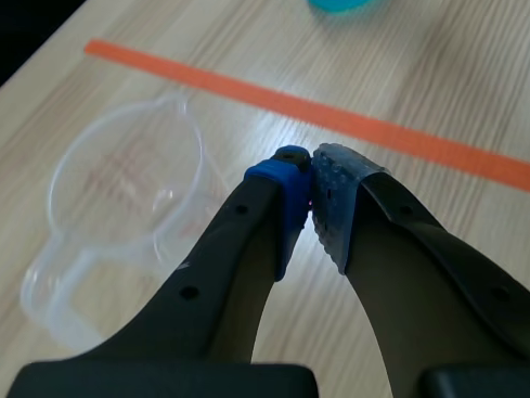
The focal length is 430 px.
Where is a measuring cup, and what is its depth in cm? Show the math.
Location: (138, 189)
Edges: (22, 307), (198, 129)
Size in pixels = sqrt((198 - 22)**2 + (307 - 129)**2) = 250 px
Actual size ~ 18.1 cm
Distance = focal length * actual size / size in pixels = 430 * 18.1 / 250 = 31.1 cm
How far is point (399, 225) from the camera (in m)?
0.083
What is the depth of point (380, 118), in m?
0.308
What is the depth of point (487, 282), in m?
0.068
